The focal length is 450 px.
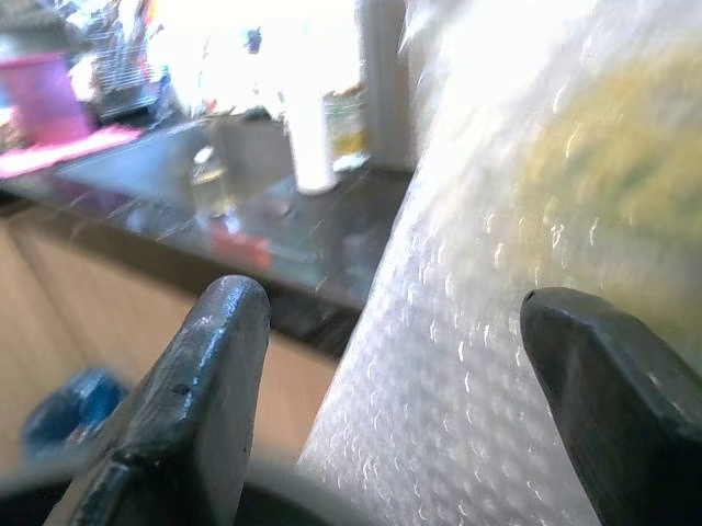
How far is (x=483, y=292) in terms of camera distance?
5.73 inches

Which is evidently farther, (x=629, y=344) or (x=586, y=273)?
(x=586, y=273)

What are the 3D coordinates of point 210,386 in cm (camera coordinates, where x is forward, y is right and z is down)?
(6.5, -2.1, 1.8)

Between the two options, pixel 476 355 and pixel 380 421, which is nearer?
pixel 476 355

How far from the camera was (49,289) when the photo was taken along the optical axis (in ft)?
3.33

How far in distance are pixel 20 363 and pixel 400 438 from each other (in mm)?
1230

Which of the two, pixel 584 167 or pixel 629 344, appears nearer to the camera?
pixel 629 344

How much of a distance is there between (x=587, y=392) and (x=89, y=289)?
1045mm

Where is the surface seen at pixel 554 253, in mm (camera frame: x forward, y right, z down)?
(111, 50, -2)

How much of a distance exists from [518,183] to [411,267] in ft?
0.16

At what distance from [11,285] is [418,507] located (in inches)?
46.21

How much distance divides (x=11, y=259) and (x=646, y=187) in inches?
48.30

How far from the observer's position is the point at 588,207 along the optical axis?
0.332ft

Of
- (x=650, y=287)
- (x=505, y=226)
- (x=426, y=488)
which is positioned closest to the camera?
(x=650, y=287)

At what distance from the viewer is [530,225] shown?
0.377 ft

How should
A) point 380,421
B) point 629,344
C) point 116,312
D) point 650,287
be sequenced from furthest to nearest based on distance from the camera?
point 116,312
point 380,421
point 650,287
point 629,344

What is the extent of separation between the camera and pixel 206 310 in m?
0.08

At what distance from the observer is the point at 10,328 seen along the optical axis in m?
1.03

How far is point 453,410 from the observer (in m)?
0.14

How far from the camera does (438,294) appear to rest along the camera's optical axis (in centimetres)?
14.5

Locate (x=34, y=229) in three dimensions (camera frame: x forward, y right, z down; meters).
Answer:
(0.932, -0.678, -0.066)

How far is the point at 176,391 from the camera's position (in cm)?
6.2

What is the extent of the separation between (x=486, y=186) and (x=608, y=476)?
0.08 meters
